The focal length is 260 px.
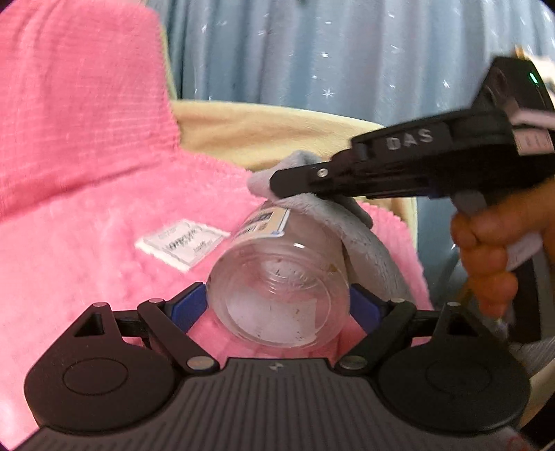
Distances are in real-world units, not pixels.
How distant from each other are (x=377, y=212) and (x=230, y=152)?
0.36 meters

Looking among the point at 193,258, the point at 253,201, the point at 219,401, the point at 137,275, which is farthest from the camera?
the point at 253,201

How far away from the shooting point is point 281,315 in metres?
0.13

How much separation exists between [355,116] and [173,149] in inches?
18.73

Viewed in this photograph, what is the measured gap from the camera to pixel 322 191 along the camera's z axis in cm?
16.2

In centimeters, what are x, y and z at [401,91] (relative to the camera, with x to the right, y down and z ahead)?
(31.4, -35.0, 54.9)

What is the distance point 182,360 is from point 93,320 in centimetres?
4.8

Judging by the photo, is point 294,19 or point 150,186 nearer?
point 150,186

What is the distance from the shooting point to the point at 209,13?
1.791ft

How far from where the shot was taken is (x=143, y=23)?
0.42m

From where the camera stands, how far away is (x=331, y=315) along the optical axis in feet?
0.41

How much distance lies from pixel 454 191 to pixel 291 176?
4.20 inches

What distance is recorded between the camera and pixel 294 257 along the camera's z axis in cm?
12.2

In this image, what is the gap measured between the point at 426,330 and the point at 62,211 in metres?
0.41

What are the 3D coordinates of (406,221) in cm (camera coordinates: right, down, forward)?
(25.6, -1.1, 48.0)

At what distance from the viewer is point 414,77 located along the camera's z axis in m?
0.52

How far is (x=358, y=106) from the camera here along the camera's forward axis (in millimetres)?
613

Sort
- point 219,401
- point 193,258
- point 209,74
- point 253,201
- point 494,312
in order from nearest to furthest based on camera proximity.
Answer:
1. point 219,401
2. point 494,312
3. point 193,258
4. point 253,201
5. point 209,74

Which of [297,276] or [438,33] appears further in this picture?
[438,33]

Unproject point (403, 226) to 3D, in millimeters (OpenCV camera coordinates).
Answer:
(238, -2, 460)

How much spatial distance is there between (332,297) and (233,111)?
1.721 ft

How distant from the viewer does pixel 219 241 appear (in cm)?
27.5

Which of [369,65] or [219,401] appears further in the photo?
[369,65]
